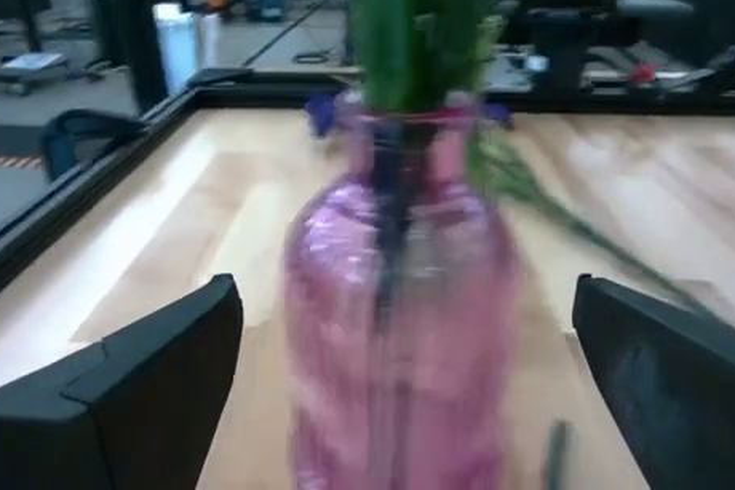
How much must you move, and which ways, to put your fingers on the pink vase at (400,313), in mm? Answer: Left: 2 mm, down: 5 mm, forward: 2 mm
